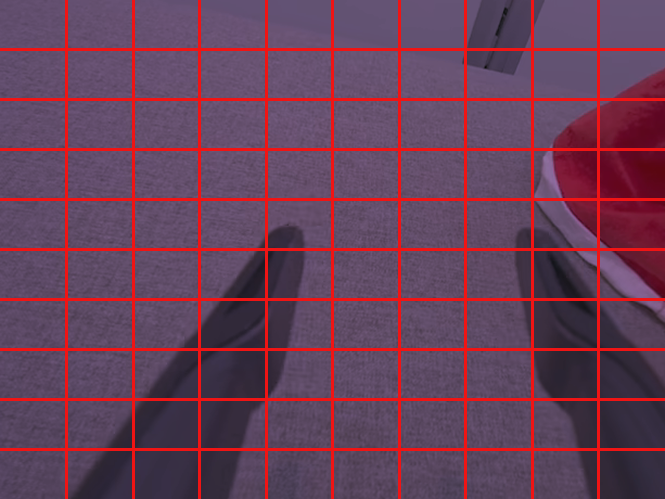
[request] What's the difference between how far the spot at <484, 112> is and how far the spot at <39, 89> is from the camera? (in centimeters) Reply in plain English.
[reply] The spot at <484, 112> sits deeper in the scene than the spot at <39, 89>, by 5.3 cm.
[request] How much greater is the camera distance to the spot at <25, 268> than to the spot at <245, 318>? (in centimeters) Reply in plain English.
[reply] The difference in camera distance, the spot at <25, 268> minus the spot at <245, 318>, is 10.7 cm.
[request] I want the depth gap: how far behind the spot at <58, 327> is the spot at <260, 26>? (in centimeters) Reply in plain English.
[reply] Compared with the spot at <58, 327>, the spot at <260, 26> is farther from the lens by 19.2 cm.
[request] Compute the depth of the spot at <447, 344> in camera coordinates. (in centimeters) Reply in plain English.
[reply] Looking through the camera, the spot at <447, 344> is about 18.9 cm away.
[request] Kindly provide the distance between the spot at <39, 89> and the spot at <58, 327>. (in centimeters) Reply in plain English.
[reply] Straight-line distance, the spot at <39, 89> to the spot at <58, 327>: 14.4 cm.
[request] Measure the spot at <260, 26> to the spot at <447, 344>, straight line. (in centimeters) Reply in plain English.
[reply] The estimated distance from the spot at <447, 344> to the spot at <260, 26> is 27.7 cm.
